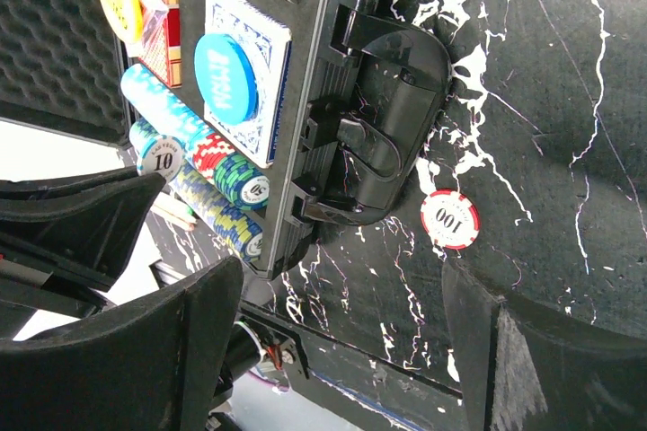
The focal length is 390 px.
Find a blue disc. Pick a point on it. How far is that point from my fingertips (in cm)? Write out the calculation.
Where the fingertips would meet: at (339, 265), depth ≈ 14.9 cm
Blue disc: at (226, 80), depth ≈ 21.5 cm
Forward = object depth − fingertip depth = 21.5 − 14.9 = 6.6 cm
Right of the fingertips ≈ -6.6 cm
Down from the fingertips ≈ -9.5 cm
Distance = √(forward² + right² + down²) = √(6.6² + (-6.6)² + (-9.5)²) = 13.3 cm
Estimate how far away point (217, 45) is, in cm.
20.7
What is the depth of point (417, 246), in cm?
27.5
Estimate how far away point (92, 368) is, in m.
0.065
